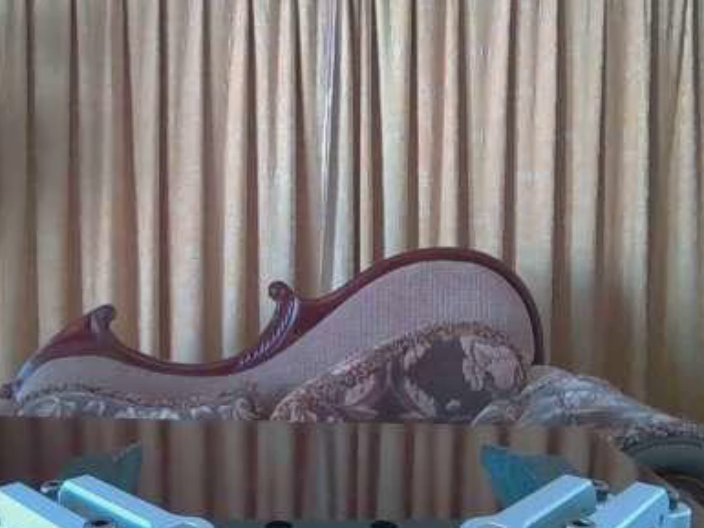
Operator: What's the depth of the surface at column 357, row 214 in this frame in feet? Tell me briefly.
Robot: Maybe 9.2 ft.
Operator: distance the surface at column 200, row 346 and the surface at column 289, row 196
In feet, please. Tell me briefly.
Robot: About 2.2 ft, straight-line.
Operator: How far do you reckon the surface at column 364, row 201 is from the surface at column 105, row 48 in feet? Tell me briefly.
Robot: About 3.9 ft apart.
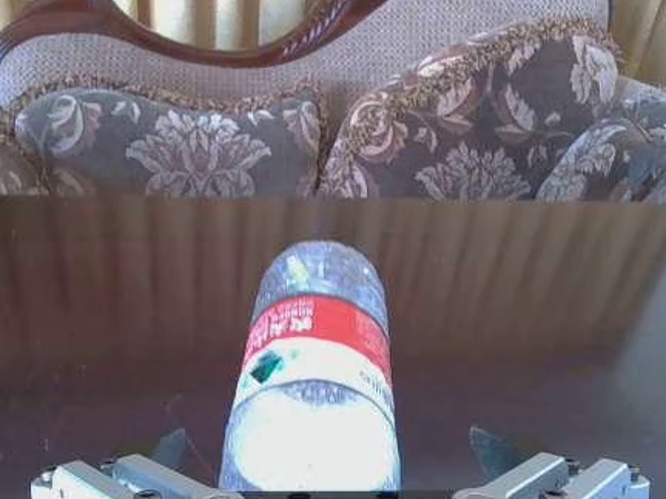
Operator: What's the depth of the surface at column 378, row 153 in this frame in feet? Tell me briefly.
Robot: Maybe 4.7 ft.
Operator: distance the surface at column 649, row 336 and the surface at column 151, row 160
In feet, please. Tell me briefly.
Robot: About 3.8 ft, straight-line.
Operator: How far do you reckon the surface at column 20, row 302 is from the surface at column 605, row 185 in feet? Tell me briefly.
Robot: About 4.1 ft apart.
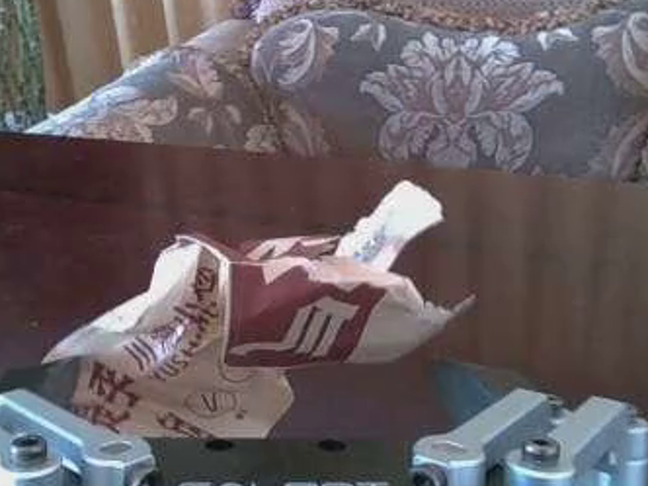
Operator: What's the depth of the surface at column 81, row 313 in this frame in feet? Tell me briefly.
Robot: Maybe 1.0 ft.
Operator: distance the surface at column 161, row 24 and the surface at column 81, row 313
In feet, please. Tell me briefly.
Robot: About 7.4 ft, straight-line.
Operator: How far do you reckon the surface at column 141, row 34 is from the surface at column 533, row 40 in feet? Tell me briefly.
Robot: About 5.0 ft apart.
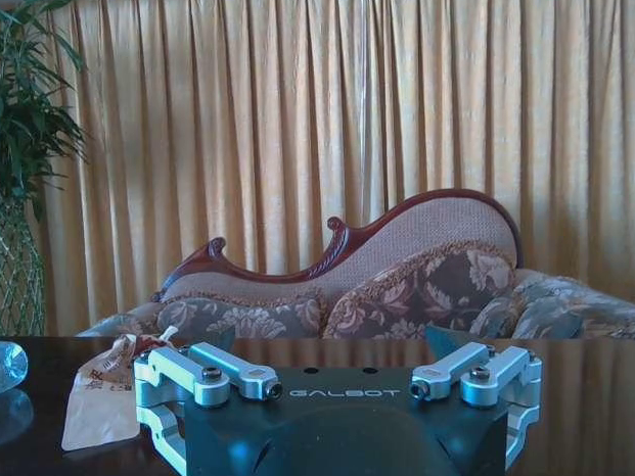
Operator: What's the depth of the surface at column 214, row 177 in this frame in feet? Tell me briefly.
Robot: Maybe 8.0 ft.
Operator: distance the surface at column 210, row 243 and the surface at column 168, row 288
In feet, please. Tell me briefly.
Robot: About 1.0 ft, straight-line.
Operator: How far do you reckon the surface at column 318, row 208 is from the paper at column 101, row 390 in feet? Tell me briefly.
Robot: About 6.6 ft apart.
